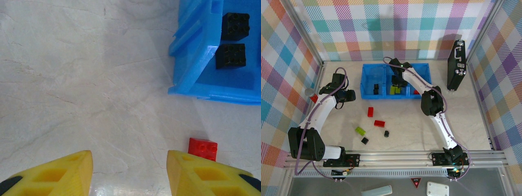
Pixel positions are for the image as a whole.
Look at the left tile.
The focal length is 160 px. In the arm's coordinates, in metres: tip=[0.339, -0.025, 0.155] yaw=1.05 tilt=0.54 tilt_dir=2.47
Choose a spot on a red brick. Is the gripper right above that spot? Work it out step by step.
Red brick: at (202, 149)
Spot straight below the gripper: (120, 131)
Offset right in the image ≈ 0.109 m
Offset up in the image ≈ -0.024 m
Image right, in the arm's axes = (cos(yaw), sin(yaw)) = (cos(1.05), sin(1.05)) = (0.498, 0.867)
Image up, in the arm's axes = (-sin(yaw), cos(yaw)) = (-0.867, 0.498)
Move = offset right × image right + offset up × image up = 0.109 × (0.498, 0.867) + (-0.024) × (-0.867, 0.498) = (0.075, 0.083) m
New position = tip + move = (0.339, -0.025) + (0.075, 0.083) = (0.414, 0.058) m
Length of the move = √(0.075² + 0.083²) = 0.112 m
Lined up (within 0.02 m)? 0.112 ≥ 0.02, so no
